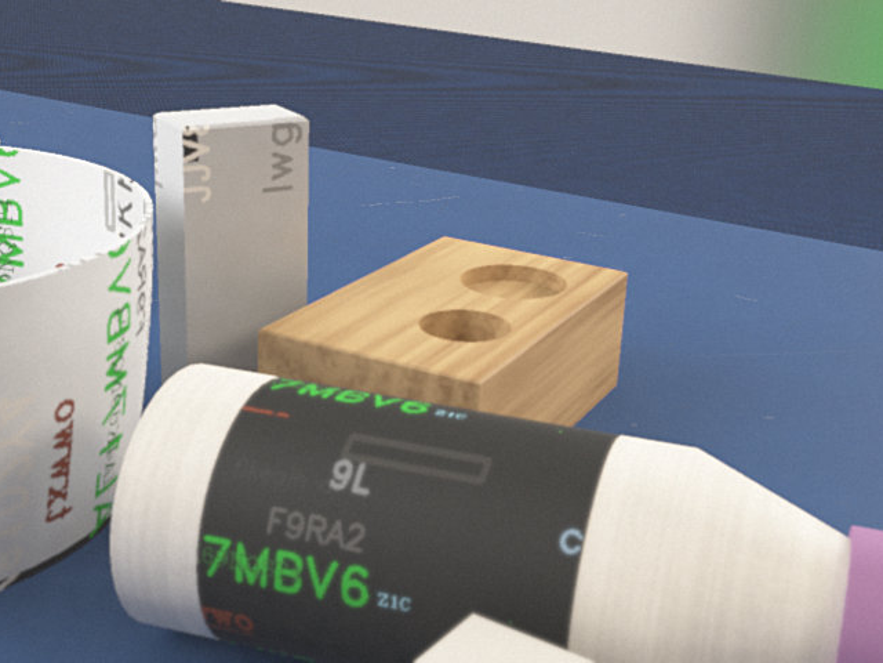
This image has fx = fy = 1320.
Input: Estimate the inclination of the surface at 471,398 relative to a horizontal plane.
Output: 90 deg
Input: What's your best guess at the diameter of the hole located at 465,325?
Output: 21 millimeters
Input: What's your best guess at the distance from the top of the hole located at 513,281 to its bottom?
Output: 4 millimeters
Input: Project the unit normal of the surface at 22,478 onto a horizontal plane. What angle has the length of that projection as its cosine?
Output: 7 deg
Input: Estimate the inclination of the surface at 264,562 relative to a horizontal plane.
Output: 81 deg
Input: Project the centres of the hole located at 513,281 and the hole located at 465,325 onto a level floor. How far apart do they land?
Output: 35 millimeters
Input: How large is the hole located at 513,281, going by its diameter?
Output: 26 millimeters
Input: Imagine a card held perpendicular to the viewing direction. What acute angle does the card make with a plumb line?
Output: 21 deg
